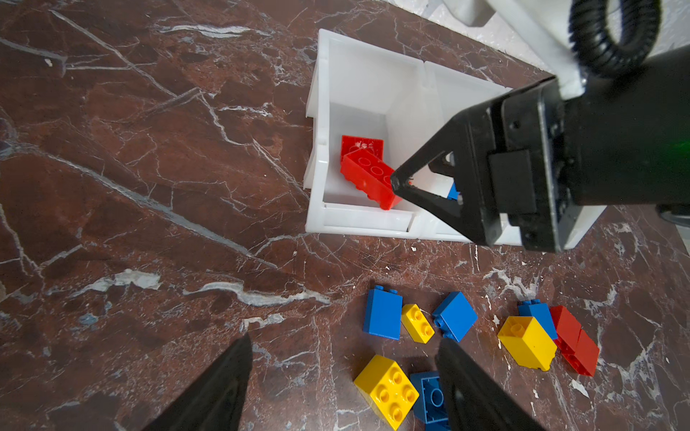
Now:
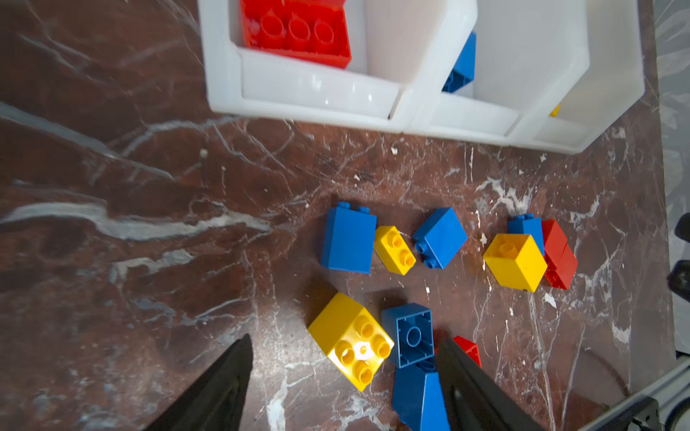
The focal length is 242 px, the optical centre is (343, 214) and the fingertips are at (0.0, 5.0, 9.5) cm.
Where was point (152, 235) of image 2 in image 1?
[263, 303]
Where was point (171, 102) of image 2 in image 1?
[281, 224]
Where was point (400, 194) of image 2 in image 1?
[420, 280]
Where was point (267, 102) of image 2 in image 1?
[336, 226]
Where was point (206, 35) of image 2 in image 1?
[312, 199]
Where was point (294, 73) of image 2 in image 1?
[352, 212]
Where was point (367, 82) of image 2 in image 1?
[393, 213]
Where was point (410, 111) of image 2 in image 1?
[420, 226]
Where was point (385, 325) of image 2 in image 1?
[413, 382]
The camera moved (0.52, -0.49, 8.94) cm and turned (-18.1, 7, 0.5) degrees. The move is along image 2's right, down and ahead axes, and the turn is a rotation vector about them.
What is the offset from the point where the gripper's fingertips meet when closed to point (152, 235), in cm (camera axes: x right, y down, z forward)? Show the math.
Match in image 1: (263, 303)
Lens distortion: small
Corrected for the turn = (263, 303) rotated by (18.1, -7, -0.5) degrees = (235, 226)
Parallax in x = 235 - 152 = 83 px
Pixels from centre = 235 - 343 = -108 px
Depth = (focal length * move right - pixels from centre * move ahead) / parallax = (242 * 0.52 - (-108) * 8.94) / 83 = (125.84 - (-965.52)) / 83 = 1091.36 / 83 = 13.1 cm
Right of the camera = (x - centre x) * depth / focal length = (152 - 343) * 13.1 / 242 = -10.3 cm
Down from the camera = (y - centre y) * depth / focal length = (235 - 214) * 13.1 / 242 = 1.1 cm
From the fingertips = (right, down, depth) - fingertips = (-10.3, 1.1, 13.1) - (0.0, 5.0, 9.5) = (-10.3, -3.9, 3.6) cm
Would closing now pinch that exact spot? no
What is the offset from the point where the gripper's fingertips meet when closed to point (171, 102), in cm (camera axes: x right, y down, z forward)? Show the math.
Match in image 1: (281, 224)
Lens distortion: small
Corrected for the turn = (281, 224) rotated by (18.1, -7, -0.5) degrees = (245, 145)
Parallax in x = 245 - 171 = 74 px
Pixels from centre = 245 - 343 = -98 px
Depth = (focal length * move right - pixels from centre * move ahead) / parallax = (242 * 0.52 - (-98) * 8.94) / 74 = (125.84 - (-876.12)) / 74 = 1001.96 / 74 = 13.5 cm
Right of the camera: about -9.6 cm
Down from the camera: about -5.9 cm
From the fingertips = (right, down, depth) - fingertips = (-9.6, -5.9, 13.5) - (0.0, 5.0, 9.5) = (-9.6, -10.9, 4.0) cm
Would closing now pinch that exact spot? no
